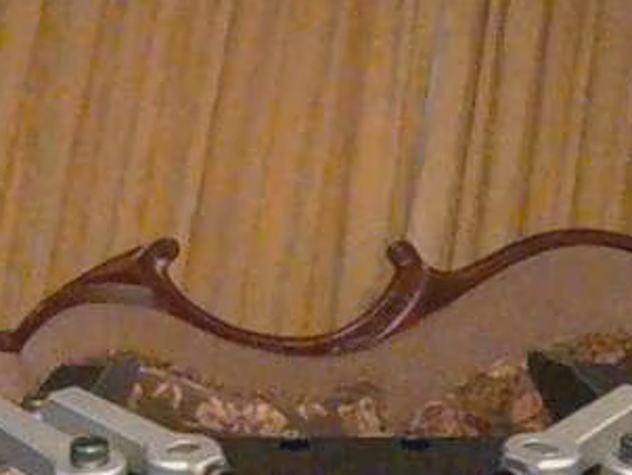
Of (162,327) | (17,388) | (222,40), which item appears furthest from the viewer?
(222,40)

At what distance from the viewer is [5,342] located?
1808 millimetres

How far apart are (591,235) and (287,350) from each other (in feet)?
2.639

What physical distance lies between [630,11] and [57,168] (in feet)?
6.071

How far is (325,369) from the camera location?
186.5 cm

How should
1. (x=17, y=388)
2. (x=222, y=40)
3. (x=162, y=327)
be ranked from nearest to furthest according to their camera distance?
(x=17, y=388), (x=162, y=327), (x=222, y=40)

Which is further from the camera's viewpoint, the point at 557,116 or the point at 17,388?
the point at 557,116

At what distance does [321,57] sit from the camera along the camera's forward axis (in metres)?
2.436

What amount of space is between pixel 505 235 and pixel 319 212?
57.8cm

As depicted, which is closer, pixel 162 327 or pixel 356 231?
pixel 162 327

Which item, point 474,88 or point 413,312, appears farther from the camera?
point 474,88

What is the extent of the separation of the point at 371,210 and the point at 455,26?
2.051 ft

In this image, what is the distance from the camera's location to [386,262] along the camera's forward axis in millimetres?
2463

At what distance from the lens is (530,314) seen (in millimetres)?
1951

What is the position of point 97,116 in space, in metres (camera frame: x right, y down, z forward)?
(-0.631, -0.350, 2.342)

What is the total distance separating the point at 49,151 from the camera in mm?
2330

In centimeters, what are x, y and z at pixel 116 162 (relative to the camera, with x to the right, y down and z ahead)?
(-57.9, -21.9, 236.1)

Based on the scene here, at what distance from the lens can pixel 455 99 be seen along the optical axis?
2.509 meters

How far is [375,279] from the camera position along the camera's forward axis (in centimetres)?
247.4

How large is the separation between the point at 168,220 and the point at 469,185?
3.001ft

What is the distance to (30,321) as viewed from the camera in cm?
181.9

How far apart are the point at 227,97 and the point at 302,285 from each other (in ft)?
1.981

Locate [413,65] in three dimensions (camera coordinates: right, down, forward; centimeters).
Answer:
(29.3, -52.1, 248.0)
